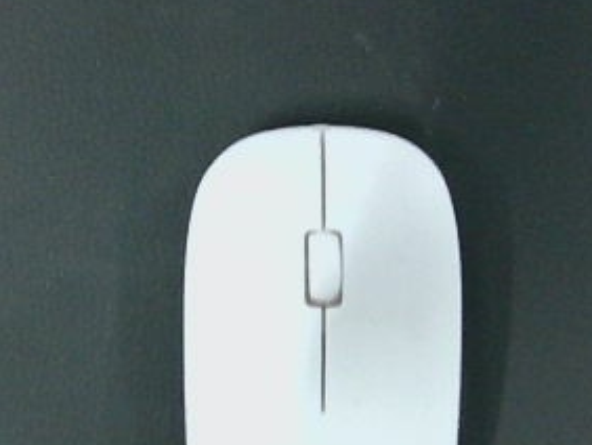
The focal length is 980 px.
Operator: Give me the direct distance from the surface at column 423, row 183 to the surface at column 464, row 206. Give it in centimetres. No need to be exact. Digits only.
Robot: 2
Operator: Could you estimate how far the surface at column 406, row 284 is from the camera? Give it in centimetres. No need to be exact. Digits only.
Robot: 20
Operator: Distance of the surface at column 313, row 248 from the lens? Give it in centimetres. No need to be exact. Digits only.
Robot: 20
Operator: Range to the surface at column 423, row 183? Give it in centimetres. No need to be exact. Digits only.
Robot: 20
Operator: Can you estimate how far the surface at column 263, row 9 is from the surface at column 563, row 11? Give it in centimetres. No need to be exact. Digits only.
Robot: 6
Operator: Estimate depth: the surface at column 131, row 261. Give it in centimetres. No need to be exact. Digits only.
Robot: 22
